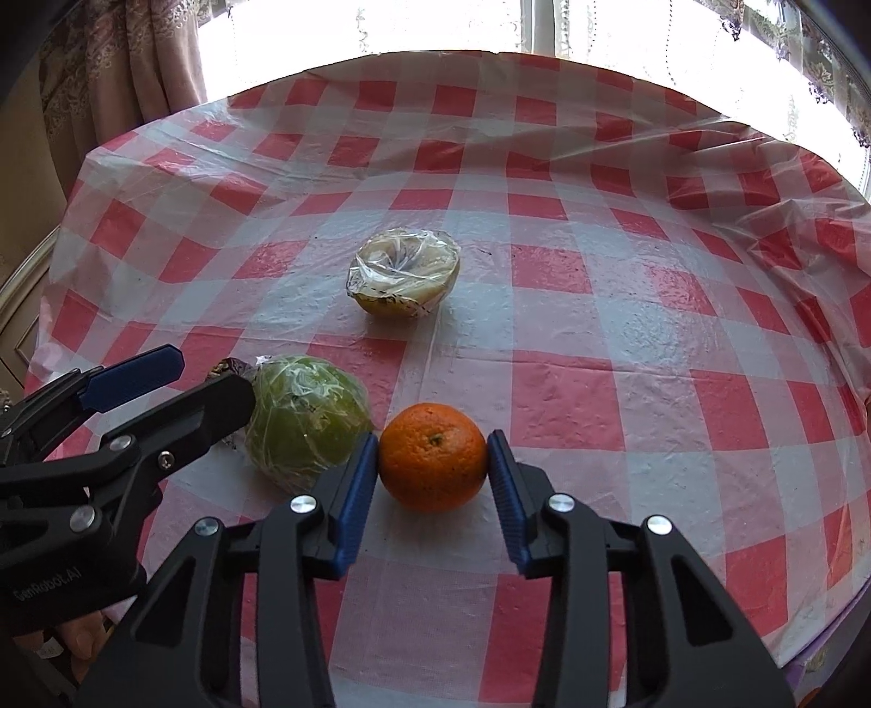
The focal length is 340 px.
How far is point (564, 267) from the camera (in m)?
0.224
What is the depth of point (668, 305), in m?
0.196
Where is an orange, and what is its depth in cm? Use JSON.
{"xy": [430, 448], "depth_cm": 10.8}
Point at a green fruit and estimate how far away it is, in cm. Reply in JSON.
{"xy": [313, 409], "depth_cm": 12.1}
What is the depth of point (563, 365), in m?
0.167
